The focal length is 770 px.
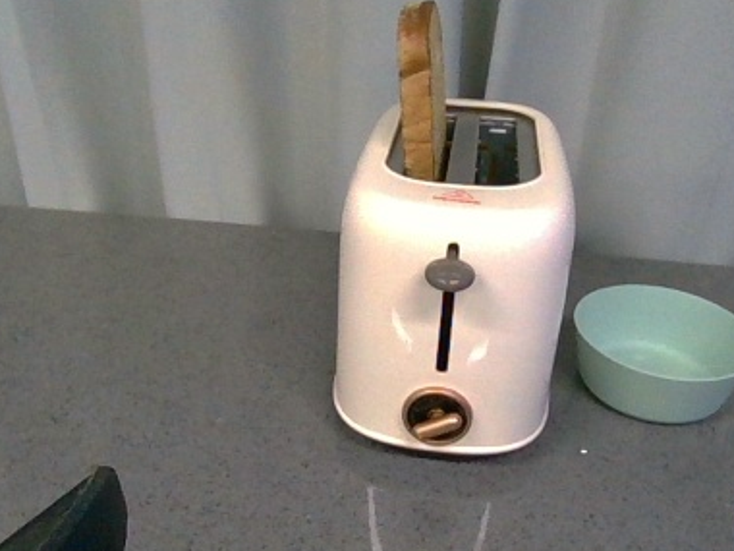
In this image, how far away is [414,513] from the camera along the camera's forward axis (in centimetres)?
42.0

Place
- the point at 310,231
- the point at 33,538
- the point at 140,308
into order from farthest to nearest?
the point at 310,231
the point at 140,308
the point at 33,538

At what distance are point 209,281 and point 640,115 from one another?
0.39 meters

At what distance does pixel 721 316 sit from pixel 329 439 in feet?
0.95

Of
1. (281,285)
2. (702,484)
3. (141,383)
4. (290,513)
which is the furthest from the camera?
(281,285)

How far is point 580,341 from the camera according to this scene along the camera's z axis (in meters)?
0.51

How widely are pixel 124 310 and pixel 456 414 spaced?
31.6cm

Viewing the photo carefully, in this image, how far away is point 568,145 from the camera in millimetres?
687

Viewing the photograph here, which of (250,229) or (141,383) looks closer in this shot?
(141,383)

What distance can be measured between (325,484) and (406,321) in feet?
0.37

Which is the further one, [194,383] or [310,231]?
[310,231]

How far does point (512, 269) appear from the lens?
38.3 cm

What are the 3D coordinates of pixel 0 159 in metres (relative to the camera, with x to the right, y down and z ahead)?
(-0.370, -0.117, 0.783)

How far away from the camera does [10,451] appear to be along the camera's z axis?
456 mm

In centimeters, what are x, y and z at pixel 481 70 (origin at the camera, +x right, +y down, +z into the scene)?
(9.8, -17.3, 67.4)

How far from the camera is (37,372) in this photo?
532 millimetres

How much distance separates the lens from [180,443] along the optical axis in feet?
1.53

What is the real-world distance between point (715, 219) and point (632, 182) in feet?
0.28

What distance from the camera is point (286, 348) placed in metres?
0.57

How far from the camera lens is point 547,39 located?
645 mm

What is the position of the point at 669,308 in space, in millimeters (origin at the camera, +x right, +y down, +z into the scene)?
(222, 25, 567)

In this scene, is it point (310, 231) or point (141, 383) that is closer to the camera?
point (141, 383)

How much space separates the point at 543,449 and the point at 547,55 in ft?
1.12
